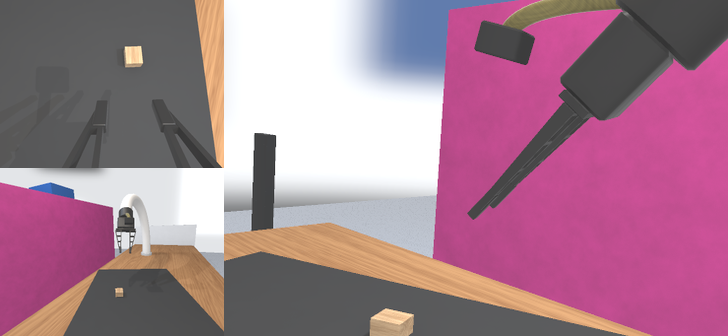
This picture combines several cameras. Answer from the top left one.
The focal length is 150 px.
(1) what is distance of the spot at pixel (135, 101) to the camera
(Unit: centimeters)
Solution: 26.4
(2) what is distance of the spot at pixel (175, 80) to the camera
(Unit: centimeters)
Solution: 27.6
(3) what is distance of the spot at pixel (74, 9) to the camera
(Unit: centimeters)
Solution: 30.3
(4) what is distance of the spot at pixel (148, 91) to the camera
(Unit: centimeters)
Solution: 26.9
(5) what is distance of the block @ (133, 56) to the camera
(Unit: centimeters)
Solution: 26.4
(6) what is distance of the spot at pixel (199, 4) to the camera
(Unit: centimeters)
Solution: 31.8
